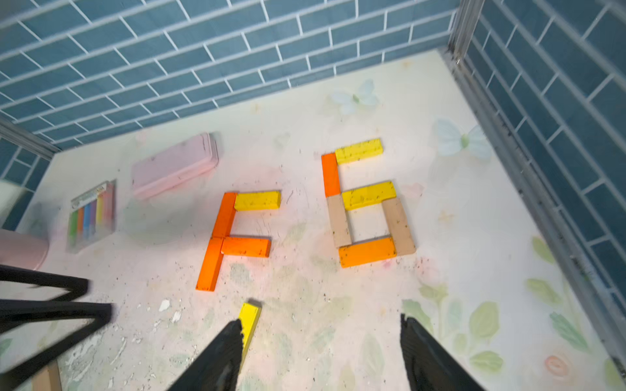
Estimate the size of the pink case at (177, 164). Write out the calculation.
Physical size ≈ 20.1 cm
Endpoints: (132, 185), (216, 147)
Size in the image = sqrt((216 - 132)^2 + (185 - 147)^2) = 92 px
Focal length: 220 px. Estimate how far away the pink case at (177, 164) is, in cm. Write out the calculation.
Distance = focal length * physical size / size in the image = 220 * 20.1 / 92 = 48.1 cm
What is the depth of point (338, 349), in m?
0.314
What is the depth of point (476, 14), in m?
0.474
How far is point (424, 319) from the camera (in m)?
0.308
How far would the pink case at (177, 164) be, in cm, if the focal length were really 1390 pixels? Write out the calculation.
Distance = focal length * physical size / size in the image = 1390 * 20.1 / 92 = 303.7 cm
